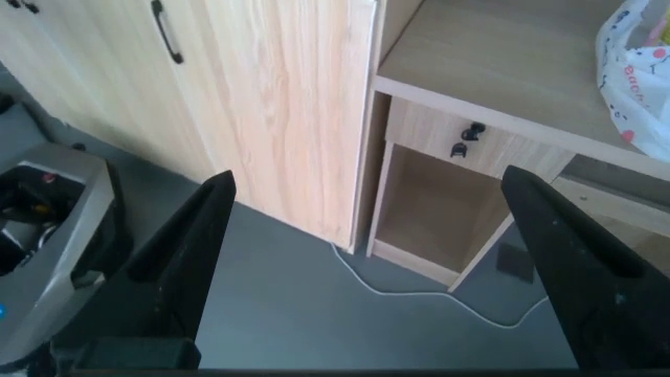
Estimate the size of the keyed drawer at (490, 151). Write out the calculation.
Real span ≈ 28.5 cm
Opposite edges: (388, 119), (558, 172)
Apparent span = √((558 - 388)² + (172 - 119)²) = 178 px
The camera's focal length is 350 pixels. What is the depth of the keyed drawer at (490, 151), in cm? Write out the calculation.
Depth = focal length · real span / apparent span = 350 · 28.5 / 178 = 56.0 cm
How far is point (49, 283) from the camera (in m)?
0.798
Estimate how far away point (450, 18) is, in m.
0.639
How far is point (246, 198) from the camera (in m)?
1.038
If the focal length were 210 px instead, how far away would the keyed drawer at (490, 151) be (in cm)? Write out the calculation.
Depth = focal length · real span / apparent span = 210 · 28.5 / 178 = 33.6 cm
